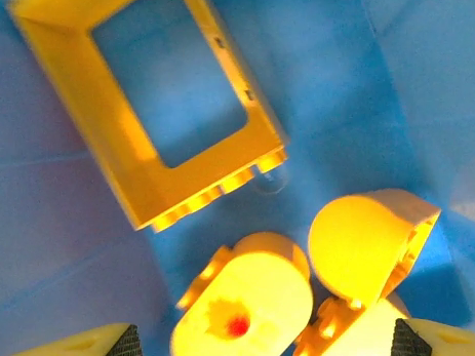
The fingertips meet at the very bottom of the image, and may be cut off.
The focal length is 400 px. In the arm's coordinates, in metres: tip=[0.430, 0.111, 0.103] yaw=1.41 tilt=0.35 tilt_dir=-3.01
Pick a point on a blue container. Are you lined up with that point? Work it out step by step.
Blue container: at (464, 65)
Where the gripper would land: (280, 269)
Gap right in the image ≈ 0.050 m
Gap up in the image ≈ 0.065 m
Image right, in the arm's axes = (cos(yaw), sin(yaw)) = (cos(1.41), sin(1.41)) = (0.160, 0.987)
Image up, in the arm's axes = (-sin(yaw), cos(yaw)) = (-0.987, 0.160)
Move = gap right × image right + gap up × image up = 0.050 × (0.160, 0.987) + 0.065 × (-0.987, 0.160) = (-0.056, 0.060) m
Target = tip + move = (0.430, 0.111) + (-0.056, 0.060) = (0.374, 0.171) m
Length of the move = √((-0.056)² + 0.060²) = 0.082 m
Lined up (within 0.02 m)? 0.082 ≥ 0.02, so no
